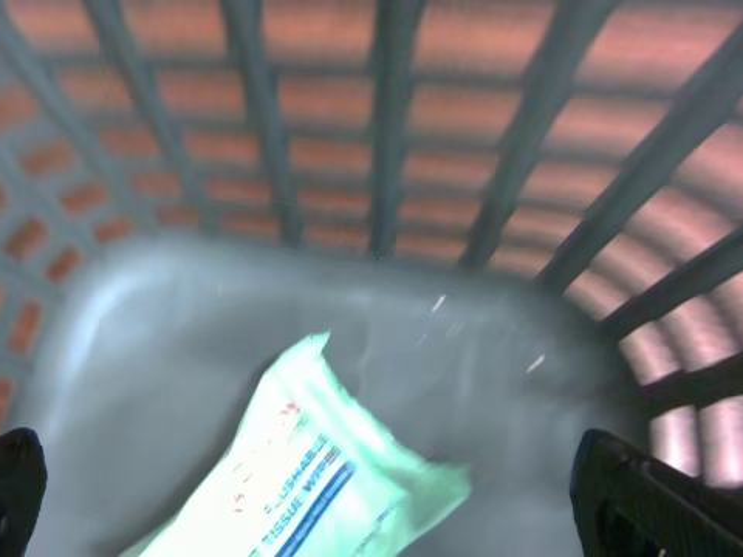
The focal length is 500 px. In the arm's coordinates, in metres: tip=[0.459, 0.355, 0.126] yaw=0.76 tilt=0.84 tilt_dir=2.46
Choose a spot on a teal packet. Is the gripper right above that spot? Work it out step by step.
Teal packet: pixel (316, 488)
Spot straight below the gripper: (333, 469)
Error right in the image: about -0.006 m
Error up in the image: about -0.007 m
Image right, in the arm's axes = (cos(yaw), sin(yaw)) = (cos(0.76), sin(0.76)) = (0.725, 0.689)
Image up, in the arm's axes = (-sin(yaw), cos(yaw)) = (-0.689, 0.725)
Move = error right * image right + error up * image up = -0.006 * (0.725, 0.689) + (-0.007) * (-0.689, 0.725) = (0.000, -0.009) m
Goal = tip + move = (0.459, 0.355) + (0.000, -0.009) = (0.459, 0.346) m
Length of the move = sqrt(0.000^2 + (-0.009)^2) = 0.009 m
Lined up (within 0.02 m)? 0.009 < 0.02, so yes
